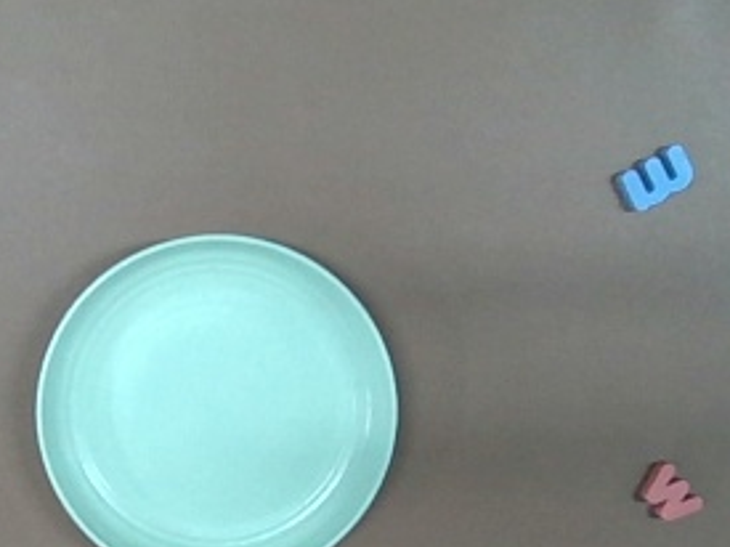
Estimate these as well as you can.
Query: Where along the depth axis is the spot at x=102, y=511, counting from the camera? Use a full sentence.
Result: The depth of the spot at x=102, y=511 is 22.1 inches.
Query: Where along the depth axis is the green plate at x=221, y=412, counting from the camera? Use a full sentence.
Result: The depth of the green plate at x=221, y=412 is 22.9 inches.
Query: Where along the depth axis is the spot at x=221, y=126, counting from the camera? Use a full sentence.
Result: The depth of the spot at x=221, y=126 is 22.7 inches.
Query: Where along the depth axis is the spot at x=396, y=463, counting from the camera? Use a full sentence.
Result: The depth of the spot at x=396, y=463 is 23.8 inches.
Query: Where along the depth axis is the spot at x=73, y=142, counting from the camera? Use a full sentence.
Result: The depth of the spot at x=73, y=142 is 22.1 inches.
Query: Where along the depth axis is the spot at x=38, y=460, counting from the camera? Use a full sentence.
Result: The depth of the spot at x=38, y=460 is 22.3 inches.
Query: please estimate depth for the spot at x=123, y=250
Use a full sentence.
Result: The spot at x=123, y=250 has a depth from the camera of 22.4 inches.
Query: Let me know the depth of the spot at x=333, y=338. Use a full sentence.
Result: From the lens, the spot at x=333, y=338 is about 23.1 inches away.
